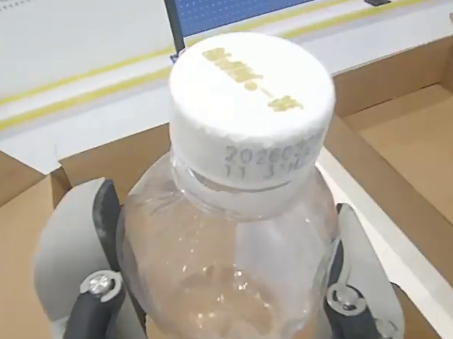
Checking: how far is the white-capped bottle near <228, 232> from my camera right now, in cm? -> Somewhere near 9.5 cm.
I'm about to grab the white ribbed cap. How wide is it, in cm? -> About 3.3 cm across.
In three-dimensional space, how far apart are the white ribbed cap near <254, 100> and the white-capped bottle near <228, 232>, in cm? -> roughly 3.6 cm
